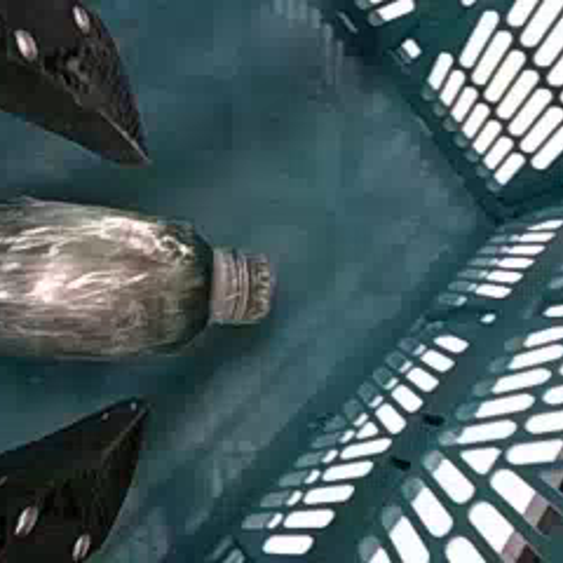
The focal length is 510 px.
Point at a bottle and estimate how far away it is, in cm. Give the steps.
Position in the image: (80, 282)
Opposite edges: (101, 358), (113, 208)
Size in pixels = √((113 - 101)² + (358 - 208)²) = 150 px
Actual size ≈ 6.3 cm
Distance = focal length · actual size / size in pixels = 510 · 6.3 / 150 = 21.4 cm
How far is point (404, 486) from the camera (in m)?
0.199
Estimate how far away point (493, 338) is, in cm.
24.4
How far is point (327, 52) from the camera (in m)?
0.353
